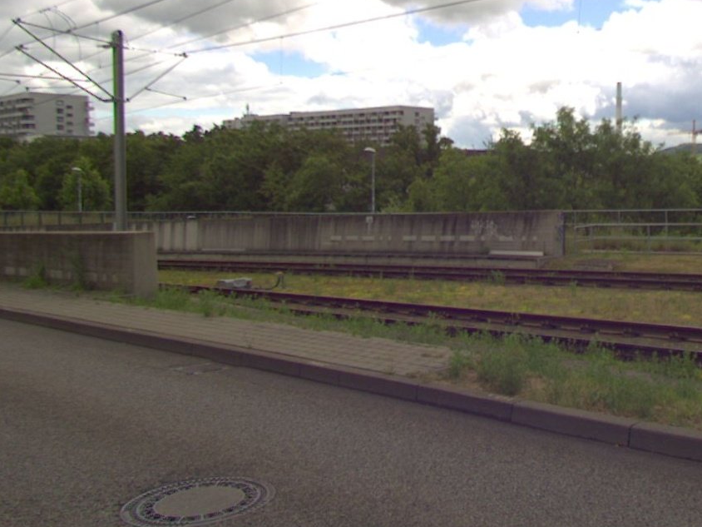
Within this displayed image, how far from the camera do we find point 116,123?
2833 cm

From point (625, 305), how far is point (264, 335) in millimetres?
7260

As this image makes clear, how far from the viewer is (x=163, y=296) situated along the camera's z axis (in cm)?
1330

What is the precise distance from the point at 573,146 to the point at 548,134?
1.17 meters

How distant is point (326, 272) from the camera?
24.5 meters

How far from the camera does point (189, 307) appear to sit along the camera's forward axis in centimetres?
1407

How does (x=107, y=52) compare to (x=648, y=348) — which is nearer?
(x=648, y=348)

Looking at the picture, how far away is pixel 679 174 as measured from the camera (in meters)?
32.6

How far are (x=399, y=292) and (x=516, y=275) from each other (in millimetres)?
4235

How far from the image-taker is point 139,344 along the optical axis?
1037 cm

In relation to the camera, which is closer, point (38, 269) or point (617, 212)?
point (38, 269)

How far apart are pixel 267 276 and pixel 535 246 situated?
8.22 meters

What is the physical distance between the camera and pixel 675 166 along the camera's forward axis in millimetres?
29738

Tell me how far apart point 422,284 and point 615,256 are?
230 inches

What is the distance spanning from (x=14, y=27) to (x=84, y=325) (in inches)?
673

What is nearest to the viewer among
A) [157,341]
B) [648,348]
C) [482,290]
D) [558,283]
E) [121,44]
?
[157,341]

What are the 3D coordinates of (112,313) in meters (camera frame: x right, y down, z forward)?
(-3.32, 0.67, 12.85)

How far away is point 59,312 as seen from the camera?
13.6 metres

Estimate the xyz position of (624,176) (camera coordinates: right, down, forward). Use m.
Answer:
(10.44, -3.17, 30.49)

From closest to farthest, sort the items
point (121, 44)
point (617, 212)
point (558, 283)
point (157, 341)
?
point (157, 341)
point (558, 283)
point (121, 44)
point (617, 212)

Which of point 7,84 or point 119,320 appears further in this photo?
point 7,84

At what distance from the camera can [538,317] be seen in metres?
14.1

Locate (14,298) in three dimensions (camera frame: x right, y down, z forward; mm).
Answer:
(-5844, 565, 16257)
